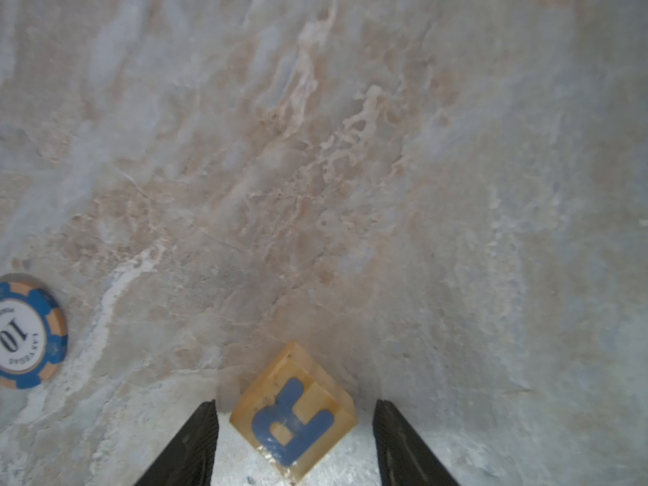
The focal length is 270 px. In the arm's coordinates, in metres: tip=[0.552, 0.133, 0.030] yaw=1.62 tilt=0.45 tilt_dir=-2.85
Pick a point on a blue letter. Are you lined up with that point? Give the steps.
Blue letter: pixel (292, 420)
Going straight down, the gripper lands at: (290, 418)
Gap right in the picture ≈ 0.001 m
Gap up in the picture ≈ 0.005 m
Picture right, in the arm's axes = (cos(yaw), sin(yaw)) = (cos(1.62), sin(1.62)) = (-0.049, 0.999)
Picture up, in the arm's axes = (-sin(yaw), cos(yaw)) = (-0.999, -0.049)
Move = gap right × picture right + gap up × picture up = 0.001 × (-0.049, 0.999) + 0.005 × (-0.999, -0.049) = (-0.005, 0.001) m
New position = tip + move = (0.552, 0.133) + (-0.005, 0.001) = (0.547, 0.134) m
Distance to move = √((-0.005)² + 0.001²) = 0.005 m
Lined up (within 0.02 m)? 0.005 < 0.02, so yes
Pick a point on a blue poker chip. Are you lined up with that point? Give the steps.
Blue poker chip: pixel (18, 330)
Going straight down, the gripper lands at: (290, 418)
Gap right in the picture ≈ -0.108 m
Gap up in the picture ≈ 0.025 m
Picture right, in the arm's axes = (cos(yaw), sin(yaw)) = (cos(1.62), sin(1.62)) = (-0.049, 0.999)
Picture up, in the arm's axes = (-sin(yaw), cos(yaw)) = (-0.999, -0.049)
Move = gap right × picture right + gap up × picture up = -0.108 × (-0.049, 0.999) + 0.025 × (-0.999, -0.049) = (-0.020, -0.109) m
New position = tip + move = (0.552, 0.133) + (-0.020, -0.109) = (0.532, 0.024) m
Distance to move = √((-0.020)² + (-0.109)²) = 0.111 m
Lined up (within 0.02 m)? 0.111 ≥ 0.02, so no
